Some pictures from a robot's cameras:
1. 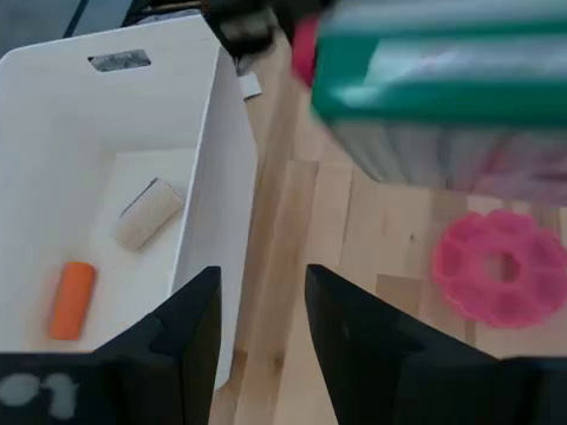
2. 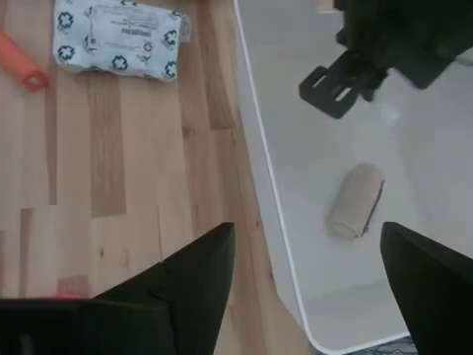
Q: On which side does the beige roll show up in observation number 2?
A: right
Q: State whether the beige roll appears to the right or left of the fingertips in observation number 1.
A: left
